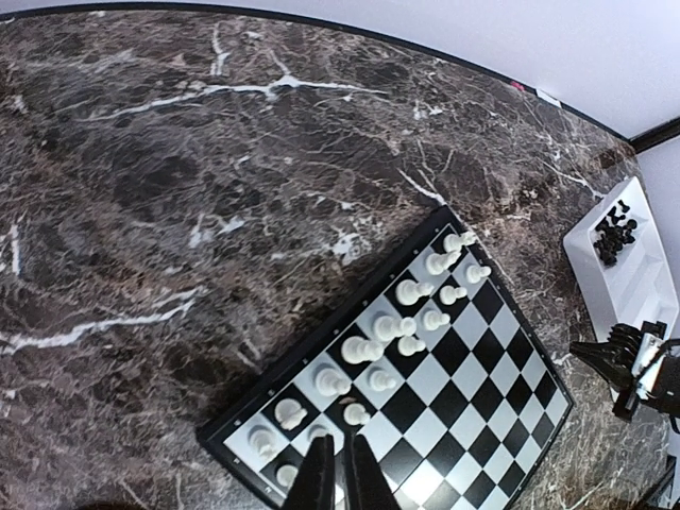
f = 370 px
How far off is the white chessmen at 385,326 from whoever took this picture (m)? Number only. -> 0.272
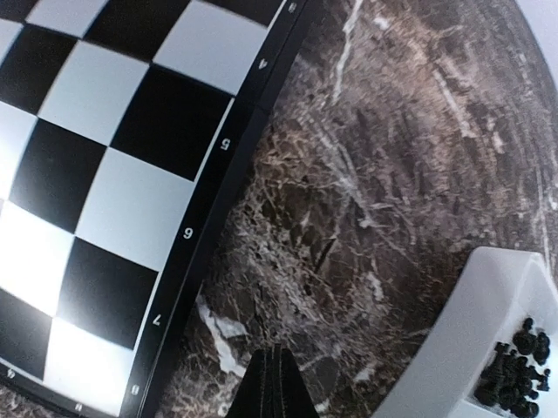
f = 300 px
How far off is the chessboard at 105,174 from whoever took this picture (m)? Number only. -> 0.087
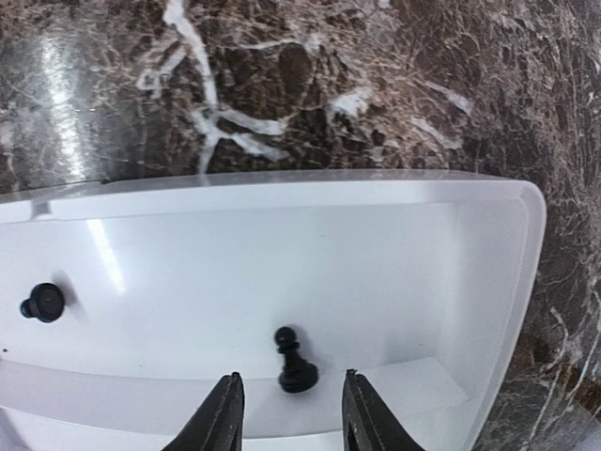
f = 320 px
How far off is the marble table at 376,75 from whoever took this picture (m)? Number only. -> 0.102
